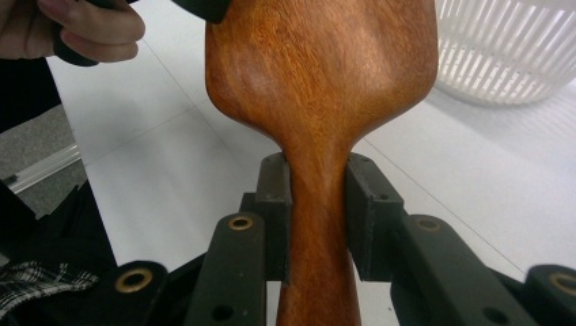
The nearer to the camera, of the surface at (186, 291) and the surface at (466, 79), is the surface at (186, 291).
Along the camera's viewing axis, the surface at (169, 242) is 20.5 centimeters out.
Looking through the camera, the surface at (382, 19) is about 8.5 centimeters away.
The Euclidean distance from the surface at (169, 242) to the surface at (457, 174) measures 21.1 centimeters.
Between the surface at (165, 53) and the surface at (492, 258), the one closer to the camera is the surface at (492, 258).
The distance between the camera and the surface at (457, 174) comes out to 21.3 centimeters.
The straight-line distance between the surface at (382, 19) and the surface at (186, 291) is 8.8 centimeters.
